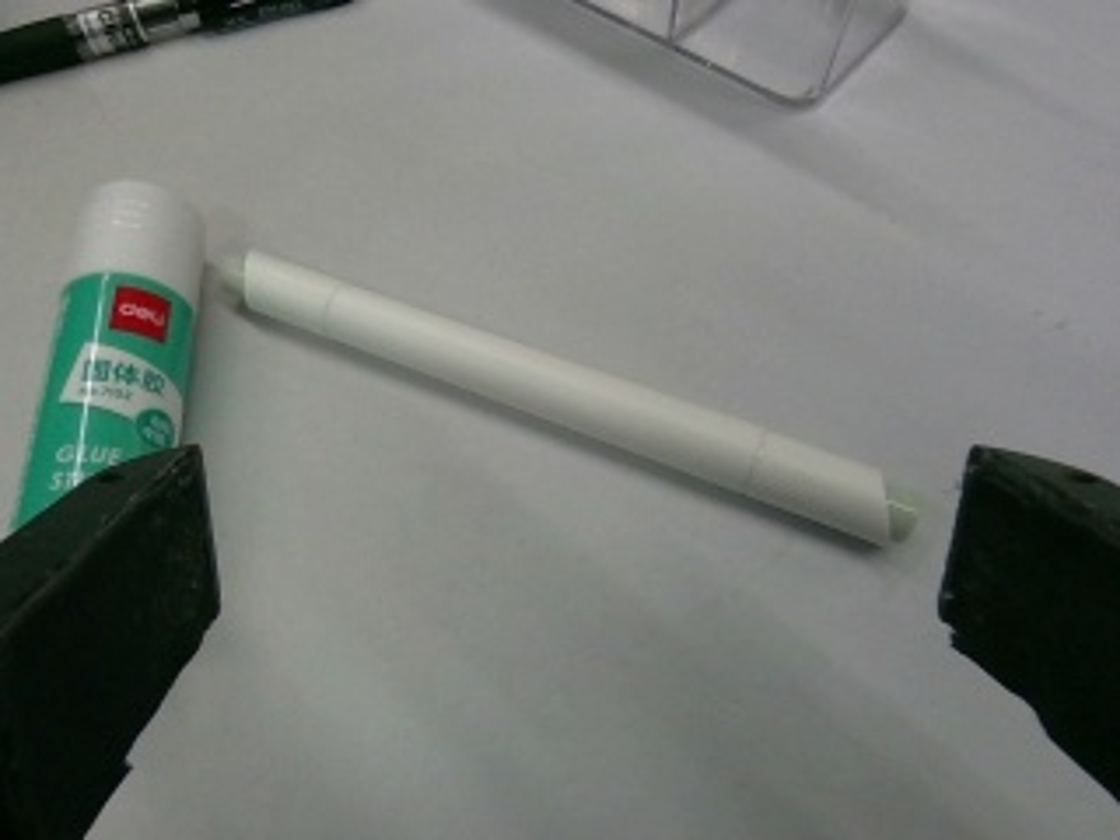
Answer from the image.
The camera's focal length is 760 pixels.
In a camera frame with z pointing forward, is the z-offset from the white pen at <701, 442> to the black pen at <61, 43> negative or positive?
positive
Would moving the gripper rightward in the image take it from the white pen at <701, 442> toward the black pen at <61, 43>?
no
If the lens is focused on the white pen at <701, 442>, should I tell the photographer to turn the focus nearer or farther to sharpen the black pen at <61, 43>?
farther
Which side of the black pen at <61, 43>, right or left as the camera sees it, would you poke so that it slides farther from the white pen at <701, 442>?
right
